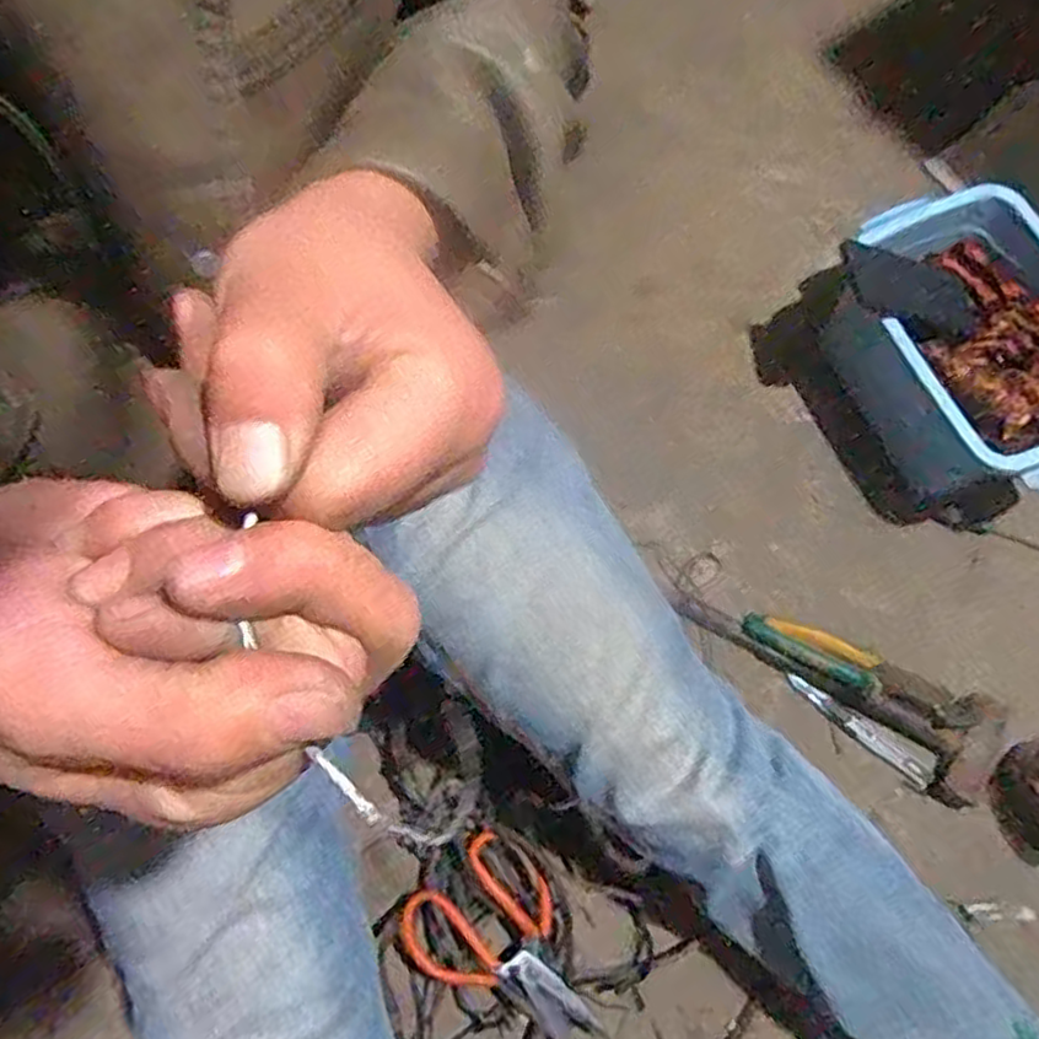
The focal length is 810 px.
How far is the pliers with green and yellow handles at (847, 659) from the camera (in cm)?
76.0
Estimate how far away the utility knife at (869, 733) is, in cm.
75.7
